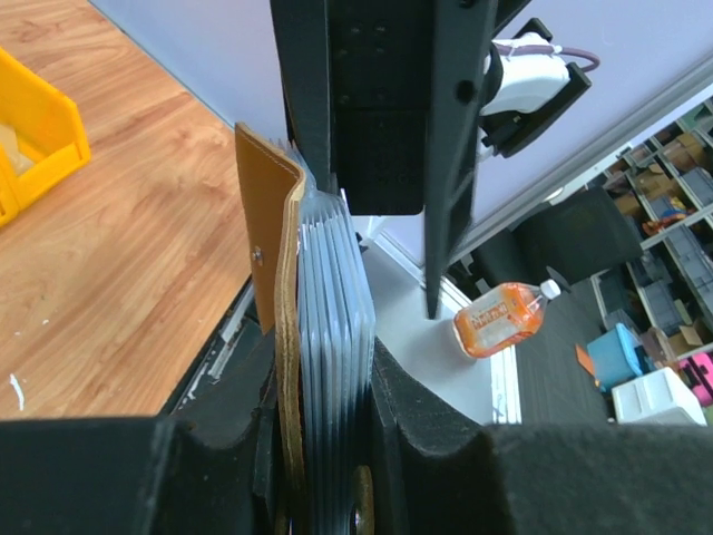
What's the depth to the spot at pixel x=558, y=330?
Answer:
approximately 383.1 cm
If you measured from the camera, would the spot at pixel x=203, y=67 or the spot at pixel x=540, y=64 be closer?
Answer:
the spot at pixel x=540, y=64
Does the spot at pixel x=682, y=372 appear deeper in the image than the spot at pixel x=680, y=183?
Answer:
no
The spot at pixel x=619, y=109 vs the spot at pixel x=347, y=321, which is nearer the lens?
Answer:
the spot at pixel x=347, y=321
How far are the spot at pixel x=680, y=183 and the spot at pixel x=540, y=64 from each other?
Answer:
approximately 560.8 cm
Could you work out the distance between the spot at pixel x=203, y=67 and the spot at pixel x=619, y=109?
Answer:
approximately 69.9 cm
